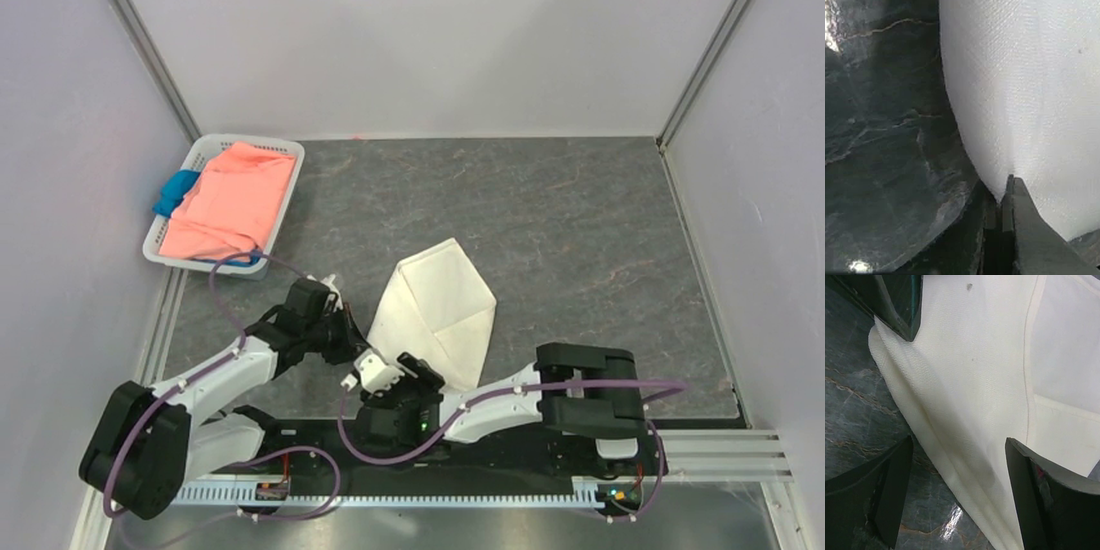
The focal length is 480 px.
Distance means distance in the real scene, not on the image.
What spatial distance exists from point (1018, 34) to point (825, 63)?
0.196ft

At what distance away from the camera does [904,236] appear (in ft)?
0.582

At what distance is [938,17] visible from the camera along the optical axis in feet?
0.479

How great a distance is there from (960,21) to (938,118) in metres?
0.036

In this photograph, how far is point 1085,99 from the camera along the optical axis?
0.190 metres

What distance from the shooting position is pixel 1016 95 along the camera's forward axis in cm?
16.0

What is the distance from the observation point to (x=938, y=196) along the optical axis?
7.02 inches

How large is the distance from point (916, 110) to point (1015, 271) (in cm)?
8.8

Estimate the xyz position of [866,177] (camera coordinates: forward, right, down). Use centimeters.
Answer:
(15.6, -3.0, 1.3)

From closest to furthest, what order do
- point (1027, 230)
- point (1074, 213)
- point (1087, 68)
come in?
point (1027, 230) → point (1087, 68) → point (1074, 213)

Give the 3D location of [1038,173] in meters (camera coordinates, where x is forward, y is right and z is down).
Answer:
(0.185, 0.030, 0.014)

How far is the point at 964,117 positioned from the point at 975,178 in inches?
1.54

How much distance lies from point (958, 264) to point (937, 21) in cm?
8.7

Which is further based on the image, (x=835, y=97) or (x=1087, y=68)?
(x=1087, y=68)

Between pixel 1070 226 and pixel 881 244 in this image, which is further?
pixel 1070 226

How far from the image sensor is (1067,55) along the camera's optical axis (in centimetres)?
17.4

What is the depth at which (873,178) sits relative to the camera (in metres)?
0.158

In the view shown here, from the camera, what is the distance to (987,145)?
0.506 feet

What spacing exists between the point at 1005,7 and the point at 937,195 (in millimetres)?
73

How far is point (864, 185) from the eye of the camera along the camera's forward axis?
0.158m

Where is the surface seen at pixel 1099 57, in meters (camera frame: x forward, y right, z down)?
(0.185, 0.054, -0.032)

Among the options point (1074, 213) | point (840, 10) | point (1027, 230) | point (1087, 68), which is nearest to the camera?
point (1027, 230)

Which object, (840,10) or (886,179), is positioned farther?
(886,179)
